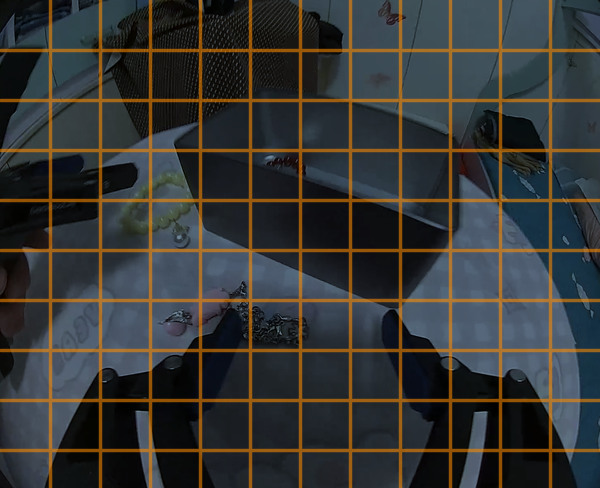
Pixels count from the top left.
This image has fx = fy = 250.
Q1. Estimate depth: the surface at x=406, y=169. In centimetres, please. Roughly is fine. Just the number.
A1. 16

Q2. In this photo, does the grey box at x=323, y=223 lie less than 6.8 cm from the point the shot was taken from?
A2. no

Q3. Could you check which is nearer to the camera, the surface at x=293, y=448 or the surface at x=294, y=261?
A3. surface at x=293, y=448

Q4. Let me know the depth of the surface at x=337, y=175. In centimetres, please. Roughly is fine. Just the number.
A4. 20

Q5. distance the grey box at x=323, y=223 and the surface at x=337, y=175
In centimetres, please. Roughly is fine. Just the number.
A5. 10

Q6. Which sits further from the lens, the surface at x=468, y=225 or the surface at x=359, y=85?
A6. surface at x=359, y=85

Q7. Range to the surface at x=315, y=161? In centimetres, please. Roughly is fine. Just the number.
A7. 20

